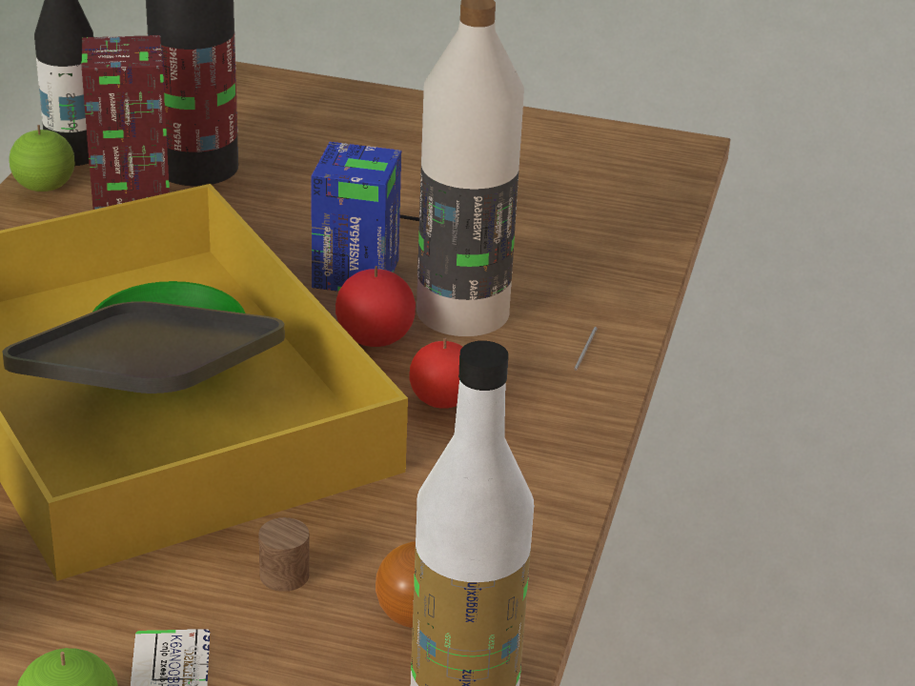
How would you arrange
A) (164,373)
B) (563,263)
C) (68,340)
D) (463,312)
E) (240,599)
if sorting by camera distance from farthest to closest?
(563,263)
(463,312)
(68,340)
(164,373)
(240,599)

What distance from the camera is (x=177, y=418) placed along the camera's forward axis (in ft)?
5.066

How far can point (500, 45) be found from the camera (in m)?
1.557

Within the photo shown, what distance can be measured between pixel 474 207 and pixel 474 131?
74 millimetres

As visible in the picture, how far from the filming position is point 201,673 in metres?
1.293

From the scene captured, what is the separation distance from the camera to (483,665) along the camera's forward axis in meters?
1.202

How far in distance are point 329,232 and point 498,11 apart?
2.643m

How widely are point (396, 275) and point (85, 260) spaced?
12.00 inches

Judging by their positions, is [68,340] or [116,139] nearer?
[68,340]

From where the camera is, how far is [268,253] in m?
1.640

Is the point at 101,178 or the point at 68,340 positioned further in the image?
the point at 101,178

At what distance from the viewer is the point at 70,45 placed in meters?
1.845

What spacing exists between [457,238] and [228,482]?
0.342 metres

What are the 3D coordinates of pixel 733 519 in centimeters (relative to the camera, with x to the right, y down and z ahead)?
(41.0, 26.3, 269.2)

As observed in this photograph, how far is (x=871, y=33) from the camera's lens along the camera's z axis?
422.4 cm

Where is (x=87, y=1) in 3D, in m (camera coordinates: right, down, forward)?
(-0.859, -0.793, 4.198)

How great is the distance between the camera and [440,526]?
1.146 m
